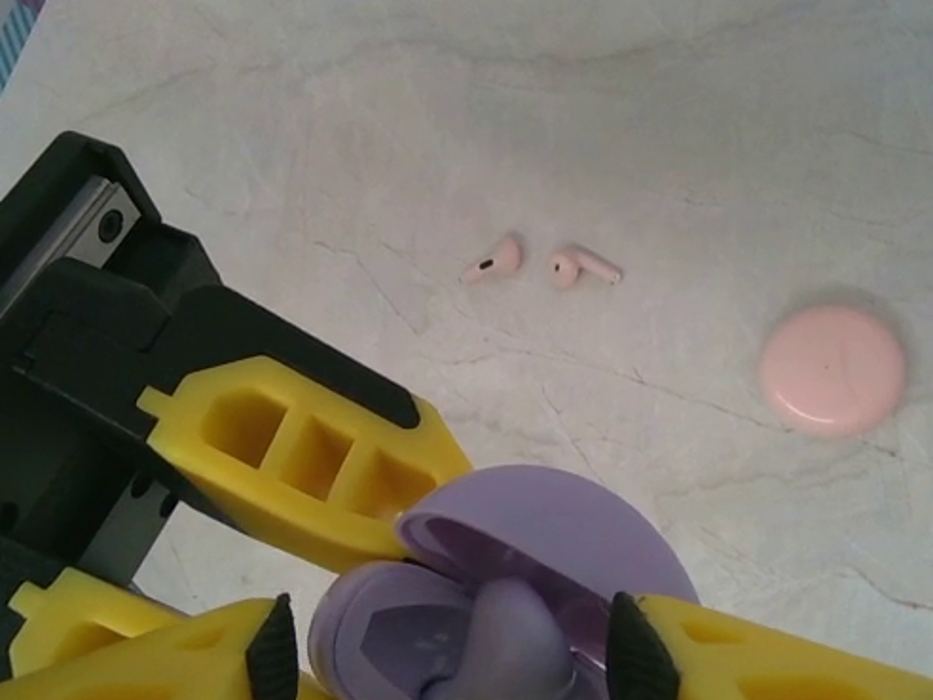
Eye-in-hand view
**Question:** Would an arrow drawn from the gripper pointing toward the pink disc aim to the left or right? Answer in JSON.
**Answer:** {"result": "right"}

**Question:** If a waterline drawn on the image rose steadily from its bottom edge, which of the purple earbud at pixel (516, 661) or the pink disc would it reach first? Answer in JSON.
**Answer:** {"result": "the purple earbud"}

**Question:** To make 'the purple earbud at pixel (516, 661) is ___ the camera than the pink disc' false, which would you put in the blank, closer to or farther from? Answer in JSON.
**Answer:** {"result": "farther from"}

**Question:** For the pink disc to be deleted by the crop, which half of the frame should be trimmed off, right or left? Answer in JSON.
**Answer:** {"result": "right"}

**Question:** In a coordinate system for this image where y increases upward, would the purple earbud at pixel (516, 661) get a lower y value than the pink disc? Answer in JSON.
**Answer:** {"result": "yes"}

